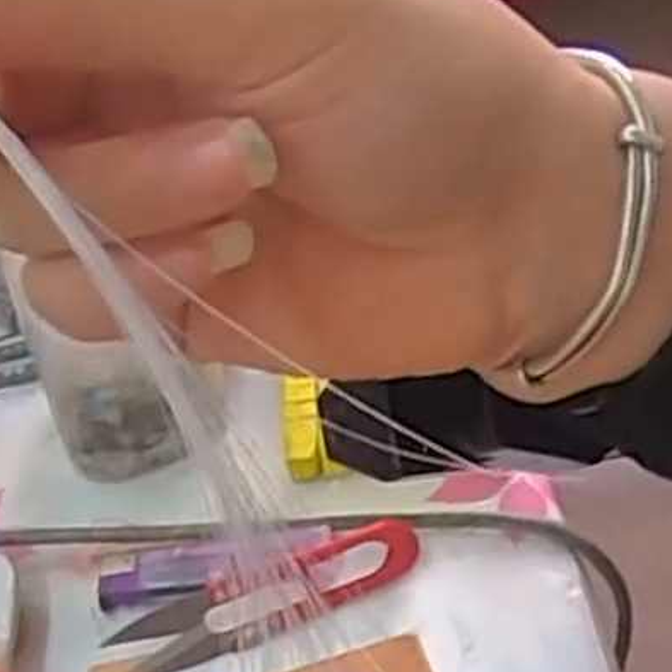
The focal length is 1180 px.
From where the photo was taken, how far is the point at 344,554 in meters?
0.377

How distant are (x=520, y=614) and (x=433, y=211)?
213mm

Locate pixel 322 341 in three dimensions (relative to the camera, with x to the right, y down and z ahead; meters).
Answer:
(-0.002, 0.001, 0.209)

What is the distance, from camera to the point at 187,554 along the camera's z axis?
389 millimetres

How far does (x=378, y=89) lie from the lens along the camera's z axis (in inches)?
6.73

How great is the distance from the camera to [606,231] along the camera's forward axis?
0.683ft

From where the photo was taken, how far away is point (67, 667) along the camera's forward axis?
14.52 inches

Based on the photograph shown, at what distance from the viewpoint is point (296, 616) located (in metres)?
0.372

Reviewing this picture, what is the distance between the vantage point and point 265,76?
0.543ft

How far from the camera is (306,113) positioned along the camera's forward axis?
0.170 meters

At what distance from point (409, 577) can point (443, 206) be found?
0.707 ft

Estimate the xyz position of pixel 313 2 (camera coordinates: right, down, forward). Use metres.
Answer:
(-0.003, -0.045, 0.166)

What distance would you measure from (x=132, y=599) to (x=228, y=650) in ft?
0.123

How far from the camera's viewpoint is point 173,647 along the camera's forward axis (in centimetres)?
36.5

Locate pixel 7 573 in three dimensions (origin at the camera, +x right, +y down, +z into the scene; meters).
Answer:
(-0.106, 0.077, 0.379)
